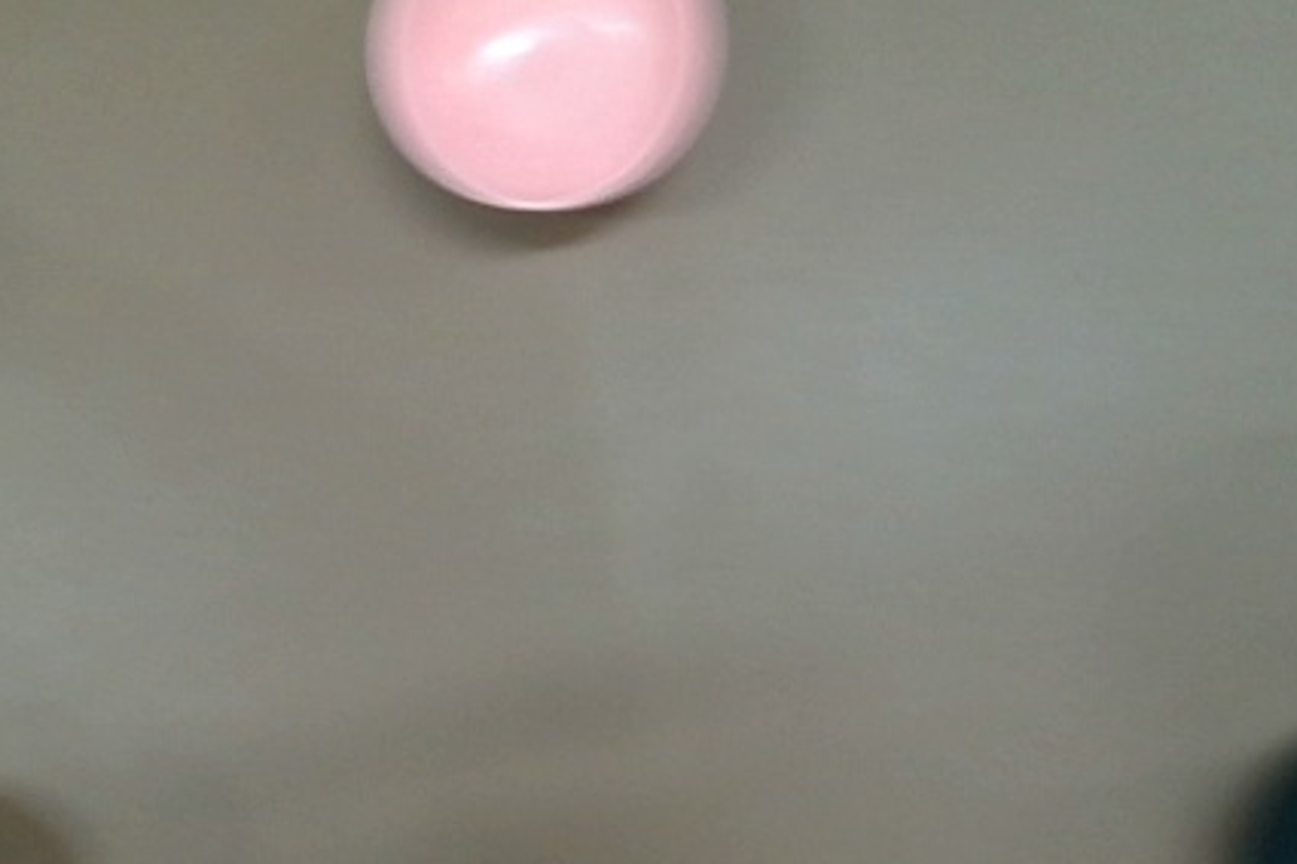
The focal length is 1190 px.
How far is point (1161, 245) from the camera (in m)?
0.514
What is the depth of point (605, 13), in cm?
51.7
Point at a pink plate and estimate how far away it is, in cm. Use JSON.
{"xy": [550, 16], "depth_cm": 52.0}
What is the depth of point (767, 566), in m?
0.538
